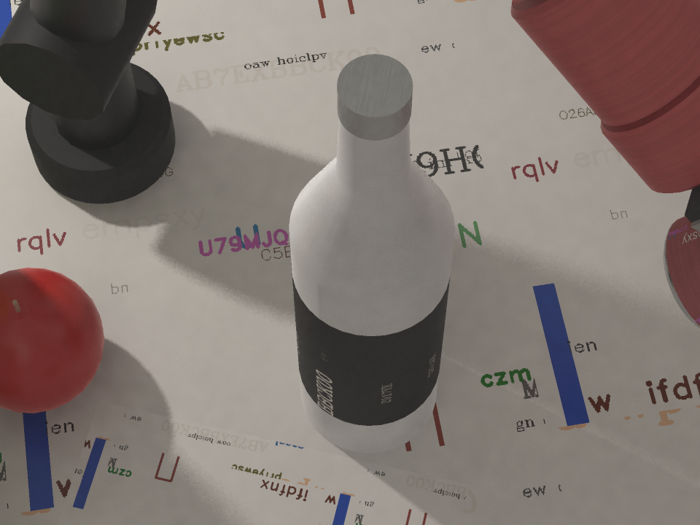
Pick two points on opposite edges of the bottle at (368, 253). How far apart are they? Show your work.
Physical size ≈ 7.4 cm
Opposite edges: (291, 259), (453, 248)
Apparent size = sqrt((453 - 291)^2 + (259 - 248)^2) = 162 px
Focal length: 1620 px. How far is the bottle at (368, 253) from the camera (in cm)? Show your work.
Distance = focal length * physical size / apparent size = 1620 * 7.4 / 162 = 74.0 cm
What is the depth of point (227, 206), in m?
0.959
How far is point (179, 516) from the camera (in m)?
0.869
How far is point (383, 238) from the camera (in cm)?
69.9
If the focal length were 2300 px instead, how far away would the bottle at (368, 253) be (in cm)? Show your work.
Distance = focal length * physical size / apparent size = 2300 * 7.4 / 162 = 105.1 cm
